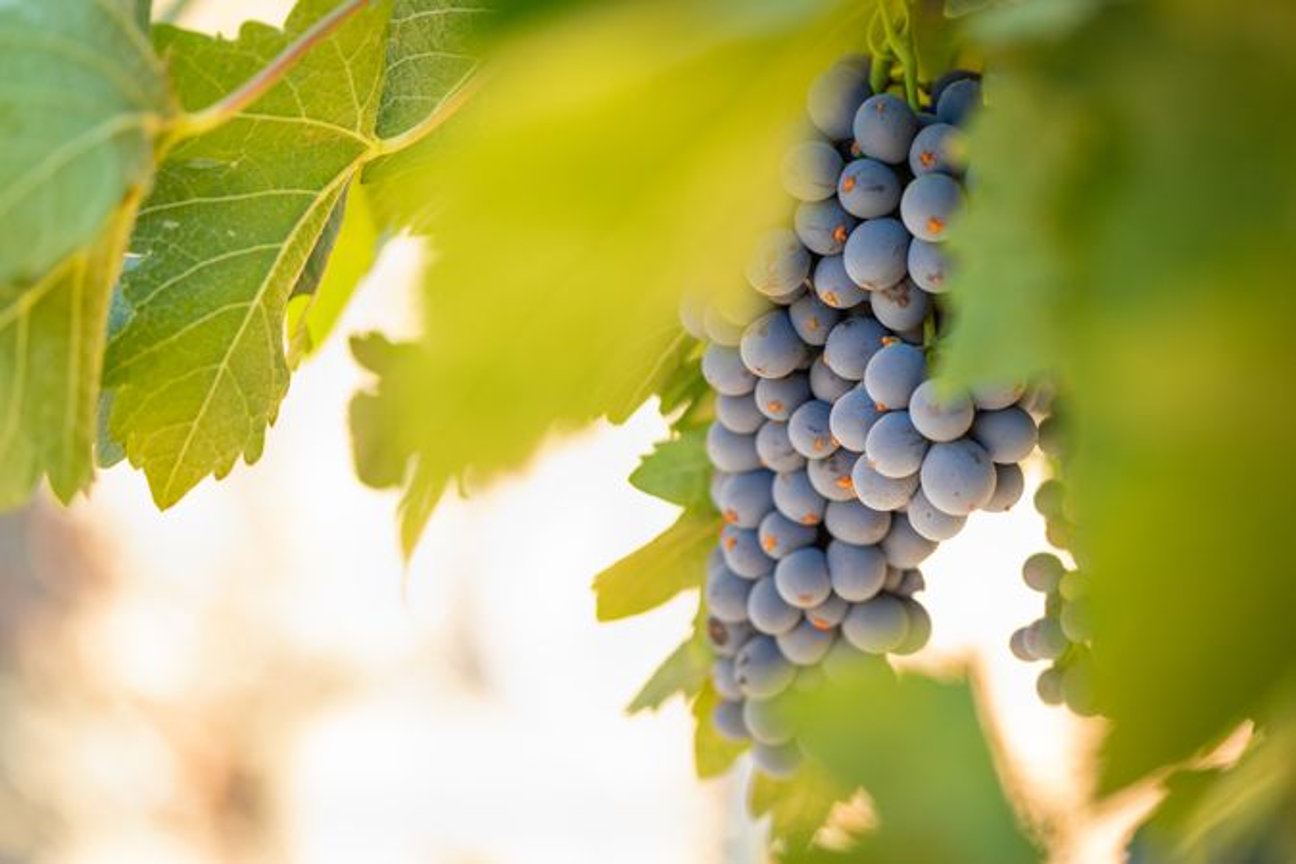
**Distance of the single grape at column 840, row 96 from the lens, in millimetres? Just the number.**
488

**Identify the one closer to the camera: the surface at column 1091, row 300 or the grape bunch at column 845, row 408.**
surface at column 1091, row 300

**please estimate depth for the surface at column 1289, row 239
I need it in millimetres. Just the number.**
329

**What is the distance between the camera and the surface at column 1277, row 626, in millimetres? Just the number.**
324

